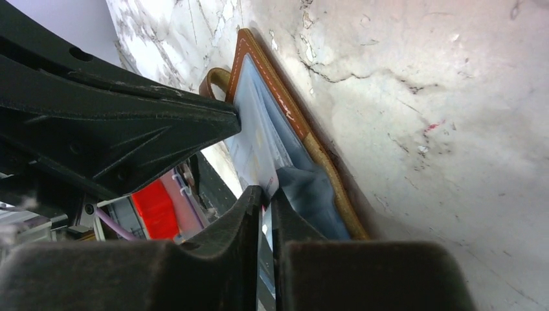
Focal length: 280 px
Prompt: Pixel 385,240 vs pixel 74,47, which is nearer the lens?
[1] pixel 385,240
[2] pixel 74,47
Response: [1]

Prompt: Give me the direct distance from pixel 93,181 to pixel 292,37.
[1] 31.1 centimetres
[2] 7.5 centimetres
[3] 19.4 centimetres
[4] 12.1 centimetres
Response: [4]

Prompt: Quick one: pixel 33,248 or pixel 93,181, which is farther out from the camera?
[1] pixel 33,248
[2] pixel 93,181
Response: [2]

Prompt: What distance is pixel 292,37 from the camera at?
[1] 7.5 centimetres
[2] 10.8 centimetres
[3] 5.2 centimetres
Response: [2]

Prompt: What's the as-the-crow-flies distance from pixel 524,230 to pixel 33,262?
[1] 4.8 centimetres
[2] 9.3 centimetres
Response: [2]

